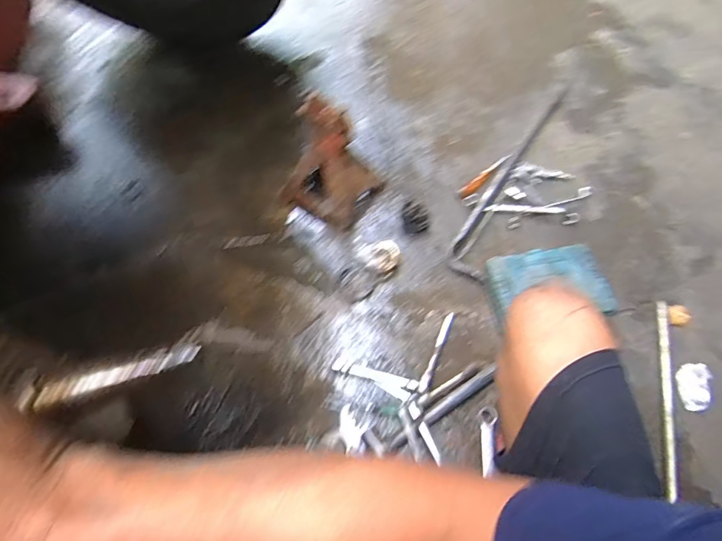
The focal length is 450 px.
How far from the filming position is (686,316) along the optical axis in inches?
35.89

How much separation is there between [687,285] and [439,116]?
2.369 feet

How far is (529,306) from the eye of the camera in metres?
0.46

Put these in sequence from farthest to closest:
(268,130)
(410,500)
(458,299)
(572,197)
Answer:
1. (268,130)
2. (572,197)
3. (458,299)
4. (410,500)

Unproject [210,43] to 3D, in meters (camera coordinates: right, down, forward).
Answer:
(-0.402, -0.614, 1.255)

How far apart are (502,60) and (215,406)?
1194 mm

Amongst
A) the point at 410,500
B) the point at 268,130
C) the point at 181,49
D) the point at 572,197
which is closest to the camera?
the point at 410,500

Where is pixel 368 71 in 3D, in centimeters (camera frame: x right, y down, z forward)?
(2.4, -56.0, 126.6)

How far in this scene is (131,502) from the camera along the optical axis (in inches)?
10.41

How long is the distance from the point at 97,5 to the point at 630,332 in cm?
153.9

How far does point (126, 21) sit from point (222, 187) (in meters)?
0.59

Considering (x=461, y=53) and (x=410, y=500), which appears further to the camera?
(x=461, y=53)

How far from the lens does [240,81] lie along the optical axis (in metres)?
1.23

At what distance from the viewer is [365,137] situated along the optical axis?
1.18m

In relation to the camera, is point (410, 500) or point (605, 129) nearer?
point (410, 500)

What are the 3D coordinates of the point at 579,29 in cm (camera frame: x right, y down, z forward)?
(70.2, -77.5, 138.3)

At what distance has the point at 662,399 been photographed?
834mm

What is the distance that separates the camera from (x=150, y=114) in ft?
4.07

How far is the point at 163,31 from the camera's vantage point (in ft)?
4.13

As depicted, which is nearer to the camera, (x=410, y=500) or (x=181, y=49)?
(x=410, y=500)

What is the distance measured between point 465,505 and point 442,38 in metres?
1.37

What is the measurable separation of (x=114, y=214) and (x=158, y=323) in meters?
0.31

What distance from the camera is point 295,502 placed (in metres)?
0.28
